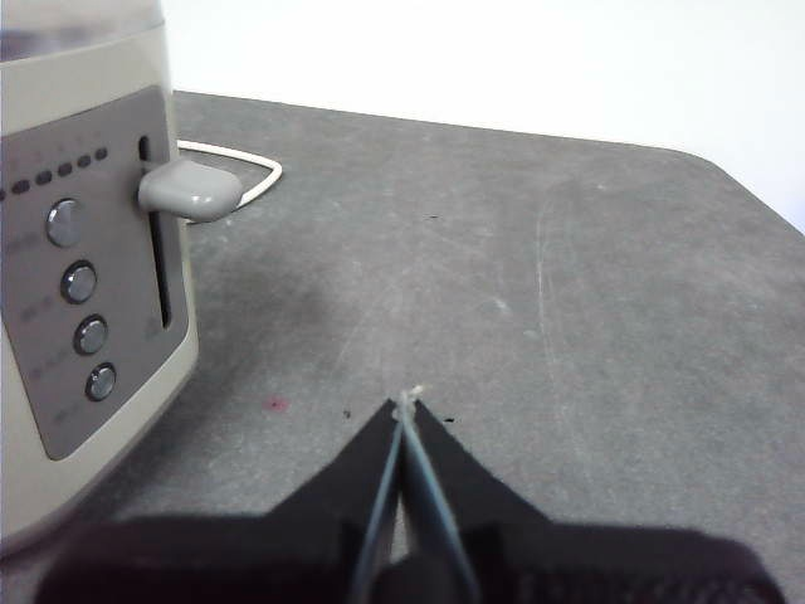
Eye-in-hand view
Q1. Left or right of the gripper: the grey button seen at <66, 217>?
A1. I'm going with left.

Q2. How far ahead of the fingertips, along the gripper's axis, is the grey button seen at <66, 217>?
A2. 5.0 centimetres from the fingertips.

